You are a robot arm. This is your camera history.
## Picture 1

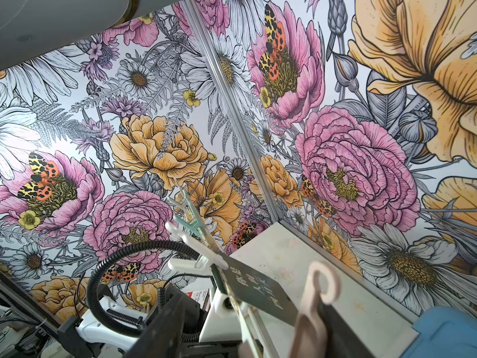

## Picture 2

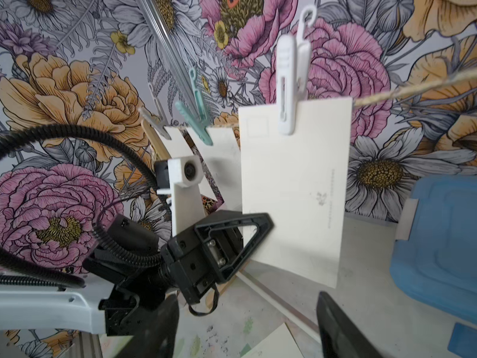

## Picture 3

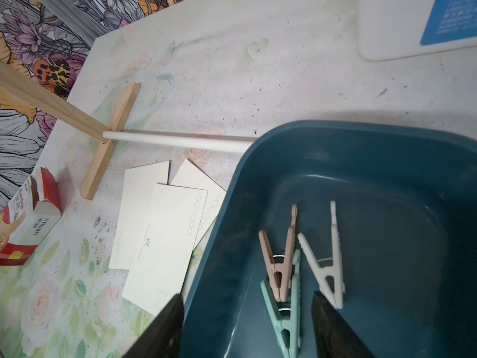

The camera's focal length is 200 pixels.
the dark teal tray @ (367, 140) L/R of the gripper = right
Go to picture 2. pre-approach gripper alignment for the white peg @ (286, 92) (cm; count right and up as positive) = [+2.7, +8.1]
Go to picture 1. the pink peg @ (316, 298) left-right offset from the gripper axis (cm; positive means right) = +2.2
